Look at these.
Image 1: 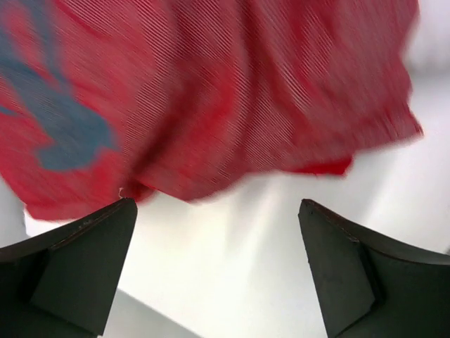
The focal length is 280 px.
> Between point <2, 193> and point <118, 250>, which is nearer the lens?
Point <118, 250>.
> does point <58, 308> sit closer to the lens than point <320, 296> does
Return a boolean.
True
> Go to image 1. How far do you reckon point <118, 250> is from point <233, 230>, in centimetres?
28.2cm.
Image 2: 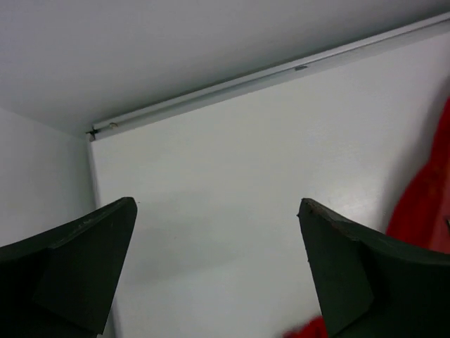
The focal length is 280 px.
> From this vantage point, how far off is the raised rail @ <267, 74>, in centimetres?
44.8cm.
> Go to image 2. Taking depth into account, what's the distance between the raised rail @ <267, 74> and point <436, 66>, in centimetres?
23.5cm.
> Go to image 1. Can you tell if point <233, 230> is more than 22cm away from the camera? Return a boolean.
True
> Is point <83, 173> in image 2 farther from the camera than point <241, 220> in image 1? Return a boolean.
True
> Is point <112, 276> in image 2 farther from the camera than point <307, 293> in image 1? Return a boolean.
False
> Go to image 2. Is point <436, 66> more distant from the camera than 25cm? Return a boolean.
True
